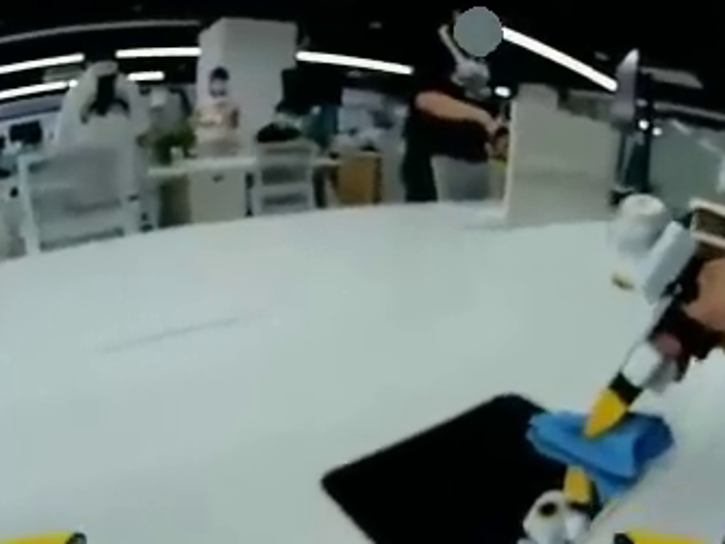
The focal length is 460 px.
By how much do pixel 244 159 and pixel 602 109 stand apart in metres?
4.575

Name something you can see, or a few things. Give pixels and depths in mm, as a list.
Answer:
- white table [163, 434]: 356 mm

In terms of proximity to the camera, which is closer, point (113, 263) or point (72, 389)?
point (72, 389)

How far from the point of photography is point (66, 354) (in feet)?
1.568

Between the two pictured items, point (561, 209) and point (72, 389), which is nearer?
point (72, 389)

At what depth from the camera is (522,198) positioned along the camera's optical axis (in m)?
1.279

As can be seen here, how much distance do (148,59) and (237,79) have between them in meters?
1.123

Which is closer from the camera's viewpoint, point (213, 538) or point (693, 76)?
point (213, 538)

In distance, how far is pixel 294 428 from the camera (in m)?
0.380

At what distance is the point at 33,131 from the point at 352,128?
353.9 cm

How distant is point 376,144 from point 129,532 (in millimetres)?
5195

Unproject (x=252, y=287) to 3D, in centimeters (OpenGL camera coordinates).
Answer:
(-17.4, -2.2, -72.0)

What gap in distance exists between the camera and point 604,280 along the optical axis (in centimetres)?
87.4

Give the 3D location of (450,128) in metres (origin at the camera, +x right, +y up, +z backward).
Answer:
(0.341, 0.561, -1.713)

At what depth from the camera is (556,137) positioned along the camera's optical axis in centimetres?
131.2

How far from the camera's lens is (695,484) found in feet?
0.989

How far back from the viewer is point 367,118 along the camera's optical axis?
5.112 m

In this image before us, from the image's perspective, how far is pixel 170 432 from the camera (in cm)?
36.1
